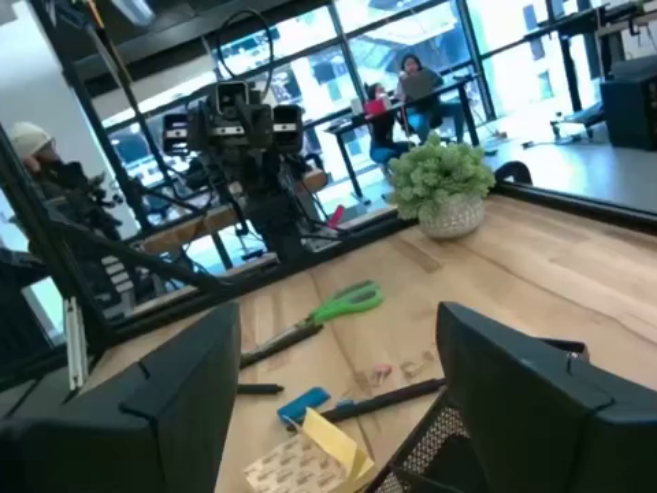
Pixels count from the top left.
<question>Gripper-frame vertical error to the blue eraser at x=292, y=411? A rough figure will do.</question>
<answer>The TCP, moving up or down in the tool frame to center on the blue eraser at x=292, y=411, needs to go 9 in down.</answer>
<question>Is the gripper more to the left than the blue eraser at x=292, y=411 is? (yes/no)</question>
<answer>no</answer>
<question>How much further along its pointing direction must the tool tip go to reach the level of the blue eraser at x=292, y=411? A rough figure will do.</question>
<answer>Depth-wise, along the approach, the blue eraser at x=292, y=411 lies in front of the fingers by 9 in.</answer>
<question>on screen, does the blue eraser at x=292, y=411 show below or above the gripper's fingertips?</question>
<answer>The blue eraser at x=292, y=411 appears below the gripper's fingertips in the 2D image.</answer>
